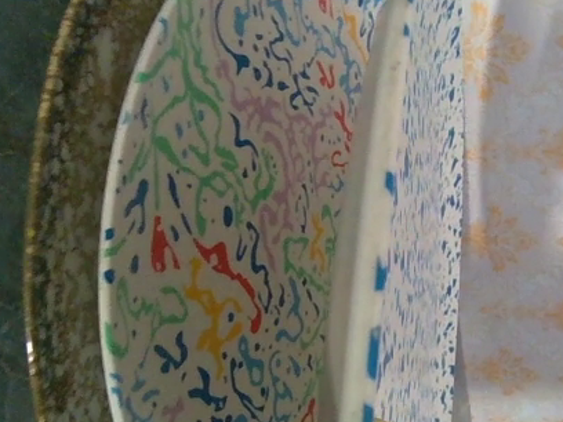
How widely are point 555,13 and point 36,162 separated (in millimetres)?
303

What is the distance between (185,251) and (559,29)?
27.4 centimetres

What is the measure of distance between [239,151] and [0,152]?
0.06m

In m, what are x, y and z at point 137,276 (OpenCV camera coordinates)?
(-0.033, 0.015, 0.129)

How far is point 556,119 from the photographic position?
33.5 cm

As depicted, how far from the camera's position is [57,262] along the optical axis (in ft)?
0.39

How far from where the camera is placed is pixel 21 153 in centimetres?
12.9

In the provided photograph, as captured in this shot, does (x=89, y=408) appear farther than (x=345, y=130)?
No

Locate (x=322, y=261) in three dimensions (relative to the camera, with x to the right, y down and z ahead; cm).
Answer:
(1.6, 2.0, 21.0)

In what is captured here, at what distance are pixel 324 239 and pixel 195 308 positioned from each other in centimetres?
7.5

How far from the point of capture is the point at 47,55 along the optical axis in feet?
0.44

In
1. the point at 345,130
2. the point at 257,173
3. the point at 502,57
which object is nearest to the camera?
the point at 257,173

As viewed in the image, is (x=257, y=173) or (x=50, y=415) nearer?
(x=50, y=415)

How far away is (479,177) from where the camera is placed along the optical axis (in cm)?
38.0

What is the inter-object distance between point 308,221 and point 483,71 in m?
0.21

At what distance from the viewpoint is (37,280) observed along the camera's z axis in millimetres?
110

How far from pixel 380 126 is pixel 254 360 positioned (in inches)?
4.71

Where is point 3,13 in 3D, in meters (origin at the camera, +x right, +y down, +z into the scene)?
(-0.059, -0.042, 0.125)

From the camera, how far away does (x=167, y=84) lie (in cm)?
13.6

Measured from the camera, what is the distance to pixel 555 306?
1.323 feet

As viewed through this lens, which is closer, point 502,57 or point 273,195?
point 273,195

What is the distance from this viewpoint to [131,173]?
0.413 feet

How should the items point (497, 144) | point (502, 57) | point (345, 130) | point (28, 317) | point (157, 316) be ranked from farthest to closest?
point (497, 144) > point (502, 57) > point (345, 130) > point (157, 316) > point (28, 317)
